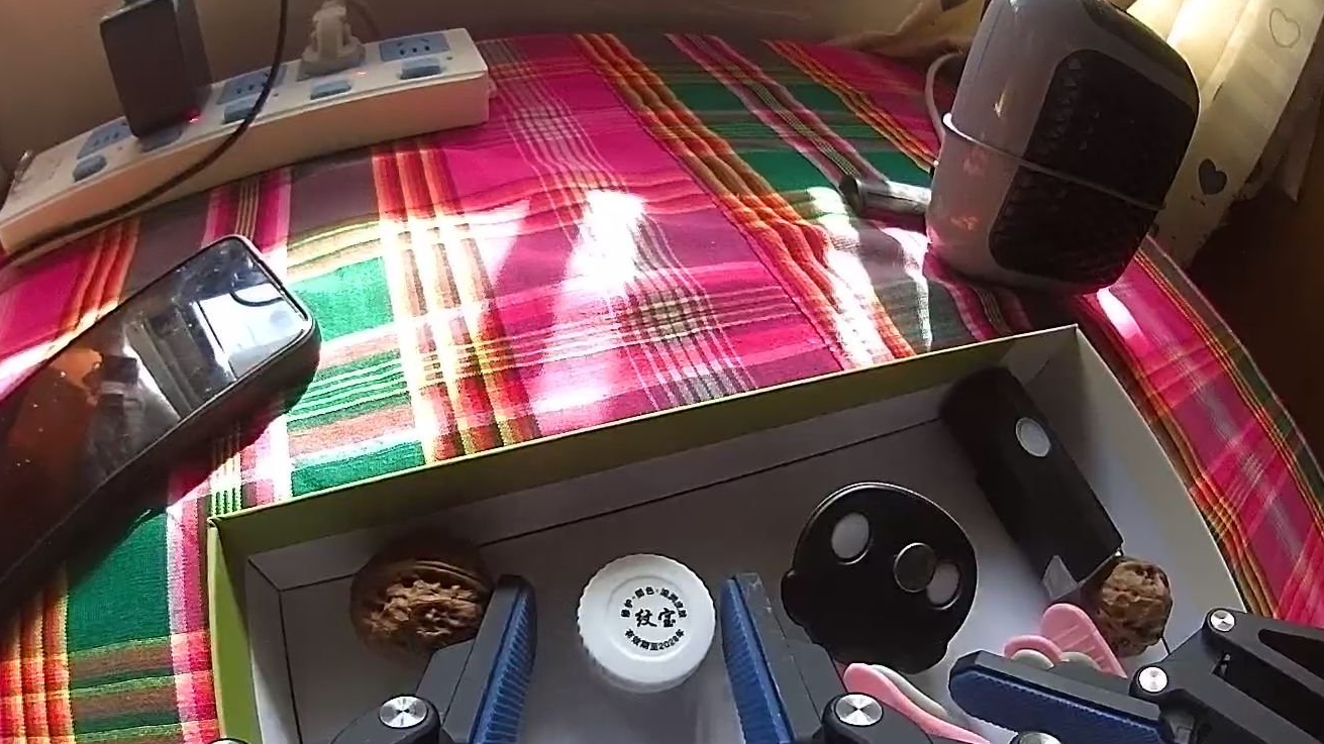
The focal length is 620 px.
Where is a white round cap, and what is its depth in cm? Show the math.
Position in the image: (647, 621)
Endpoints: (596, 572), (695, 672)
Size in pixels = sqrt((695 - 596)^2 + (672 - 572)^2) = 141 px
Physical size: about 2.7 cm
Distance = focal length * physical size / size in pixels = 620 * 2.7 / 141 = 11.9 cm
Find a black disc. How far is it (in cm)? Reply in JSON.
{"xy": [879, 571], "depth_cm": 12.6}
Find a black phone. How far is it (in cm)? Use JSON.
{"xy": [111, 413], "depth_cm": 13.5}
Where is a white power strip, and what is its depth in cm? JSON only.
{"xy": [253, 121], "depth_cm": 20.7}
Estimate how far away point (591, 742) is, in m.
0.116
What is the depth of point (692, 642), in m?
0.113
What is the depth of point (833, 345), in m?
0.192
